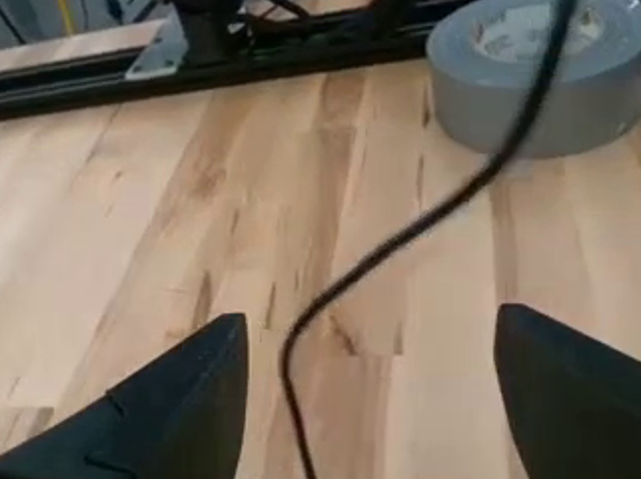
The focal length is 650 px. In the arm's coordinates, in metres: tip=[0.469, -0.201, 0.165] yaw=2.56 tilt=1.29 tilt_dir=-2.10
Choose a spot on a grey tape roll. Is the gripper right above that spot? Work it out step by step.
Grey tape roll: pixel (532, 48)
Spot straight below the gripper: below the picture
Gap right in the picture ≈ 0.107 m
Gap up in the picture ≈ 0.310 m
Picture right, in the arm's axes = (cos(yaw), sin(yaw)) = (cos(2.56), sin(2.56)) = (-0.836, 0.549)
Picture up, in the arm's axes = (-sin(yaw), cos(yaw)) = (-0.549, -0.836)
Move = gap right × picture right + gap up × picture up = 0.107 × (-0.836, 0.549) + 0.310 × (-0.549, -0.836) = (-0.260, -0.200) m
New position = tip + move = (0.469, -0.201) + (-0.260, -0.200) = (0.209, -0.401) m
Length of the move = √((-0.260)² + (-0.200)²) = 0.328 m
Lined up (within 0.02 m)? 0.328 ≥ 0.02, so no
